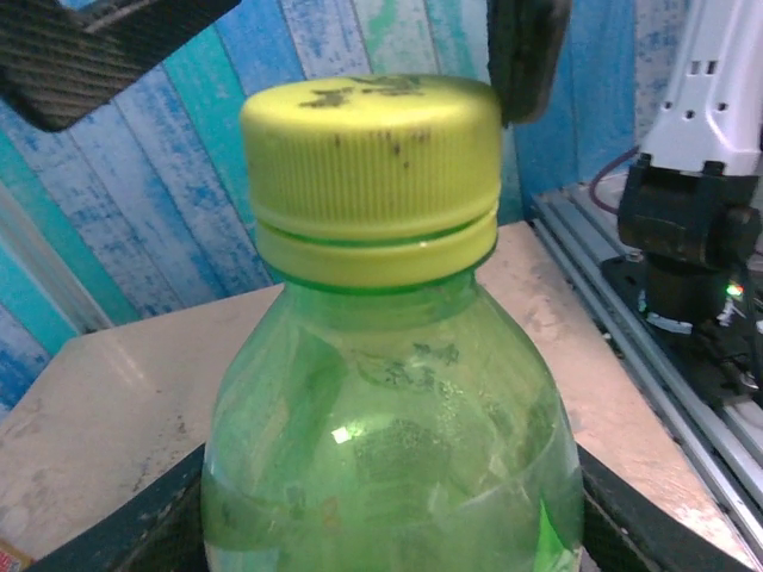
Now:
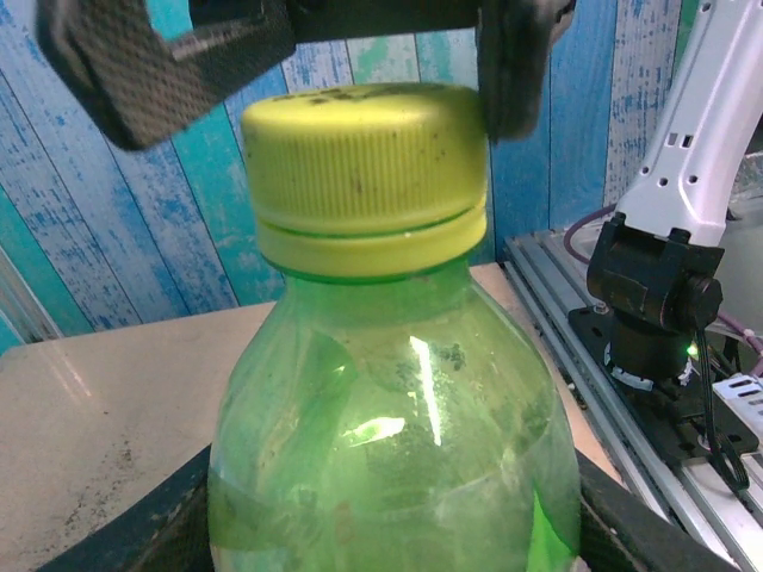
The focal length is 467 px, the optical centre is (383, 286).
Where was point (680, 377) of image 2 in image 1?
[719, 317]
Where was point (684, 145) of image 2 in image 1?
[709, 73]
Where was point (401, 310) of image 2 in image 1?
moved
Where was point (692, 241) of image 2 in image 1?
[726, 172]
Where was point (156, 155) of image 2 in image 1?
[181, 144]
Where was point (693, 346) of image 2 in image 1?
[732, 285]
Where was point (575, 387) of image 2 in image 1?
[611, 337]
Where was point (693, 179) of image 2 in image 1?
[722, 107]
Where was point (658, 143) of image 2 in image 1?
[679, 74]
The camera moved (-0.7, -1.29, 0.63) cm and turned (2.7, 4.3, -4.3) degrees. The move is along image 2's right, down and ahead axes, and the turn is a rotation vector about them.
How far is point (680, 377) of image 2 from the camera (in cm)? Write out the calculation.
Same point in image 1: (719, 317)
Lens distortion: small
Without the rotation = (719, 317) rotated by (-2.7, -4.3, 4.3) degrees = (666, 360)
Shift in y = 360 - 377 = -17 px
Pixels from centre = 360 - 286 = 74 px
Depth = (focal length × move down - pixels from centre × move ahead) / shift = (467 × (-1.29) - 74 × 0.63) / (-17) = (-602.43 - 46.62) / (-17) = -649.05 / (-17) = 38.2 cm
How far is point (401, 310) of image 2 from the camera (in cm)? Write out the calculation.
Same point in image 1: it moved, so can't triangulate
Depth by eye ≈ 6.1 cm
